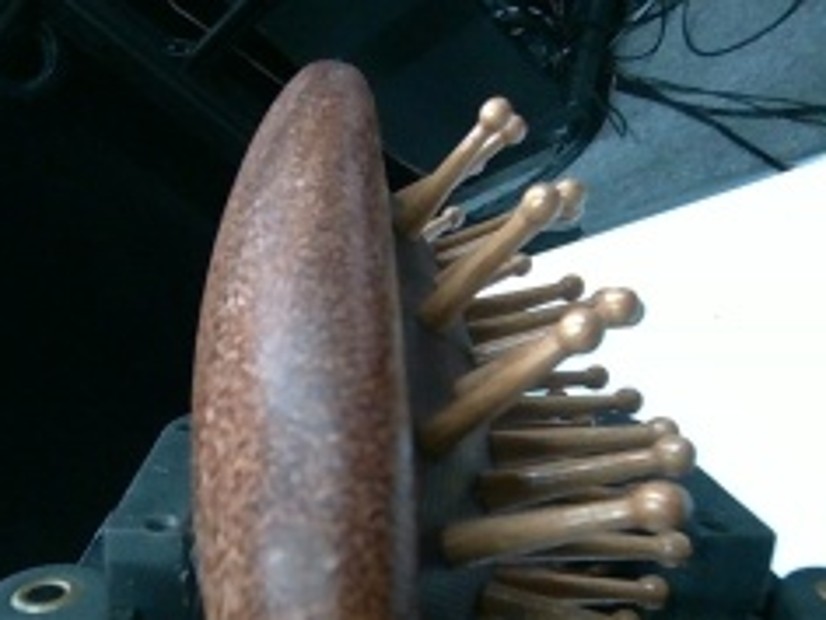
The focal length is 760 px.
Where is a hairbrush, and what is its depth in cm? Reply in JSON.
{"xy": [313, 485], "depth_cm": 5.8}
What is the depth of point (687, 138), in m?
1.42
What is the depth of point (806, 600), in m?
0.07
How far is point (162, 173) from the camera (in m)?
1.49
